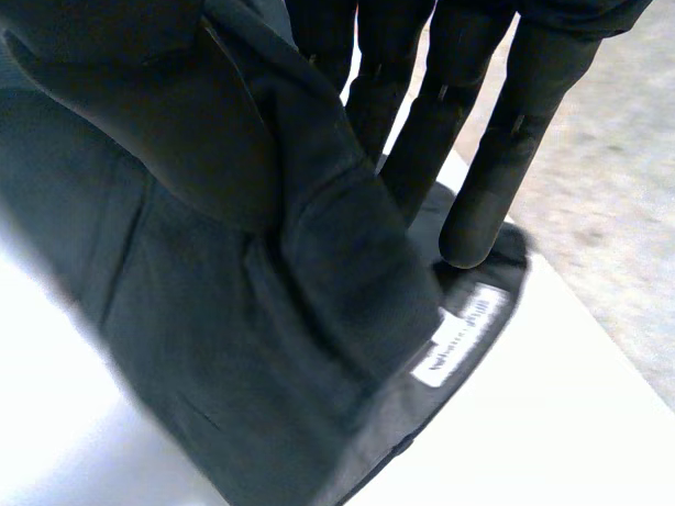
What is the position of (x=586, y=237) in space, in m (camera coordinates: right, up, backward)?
(0.349, 0.022, -0.609)

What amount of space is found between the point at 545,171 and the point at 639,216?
0.434ft

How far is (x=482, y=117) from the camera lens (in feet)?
2.23

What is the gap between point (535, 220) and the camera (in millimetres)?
648

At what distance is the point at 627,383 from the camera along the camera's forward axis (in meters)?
0.57

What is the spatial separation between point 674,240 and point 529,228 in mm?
175

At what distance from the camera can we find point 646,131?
55.0 centimetres

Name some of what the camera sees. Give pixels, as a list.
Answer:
- little white fabric label (457, 335)

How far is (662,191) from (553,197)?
127 mm

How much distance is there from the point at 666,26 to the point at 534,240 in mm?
303

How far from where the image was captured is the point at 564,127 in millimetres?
607

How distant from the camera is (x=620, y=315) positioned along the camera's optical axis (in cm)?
59.6

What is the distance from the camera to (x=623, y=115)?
562 millimetres

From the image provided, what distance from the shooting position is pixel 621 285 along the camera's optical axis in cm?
59.0

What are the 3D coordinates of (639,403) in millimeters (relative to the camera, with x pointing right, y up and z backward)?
(384, -192, -552)
